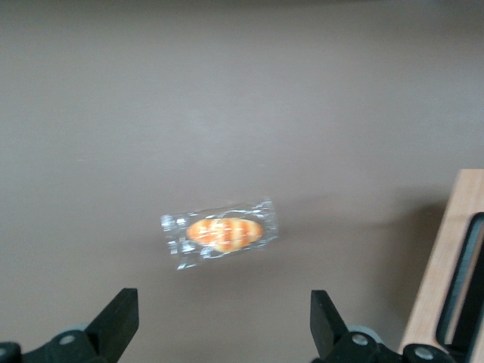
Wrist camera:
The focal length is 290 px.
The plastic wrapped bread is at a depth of 55 centimeters.
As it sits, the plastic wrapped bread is 3 centimeters tall.
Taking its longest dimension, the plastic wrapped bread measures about 21 centimeters.
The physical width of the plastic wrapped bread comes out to 9 centimeters.
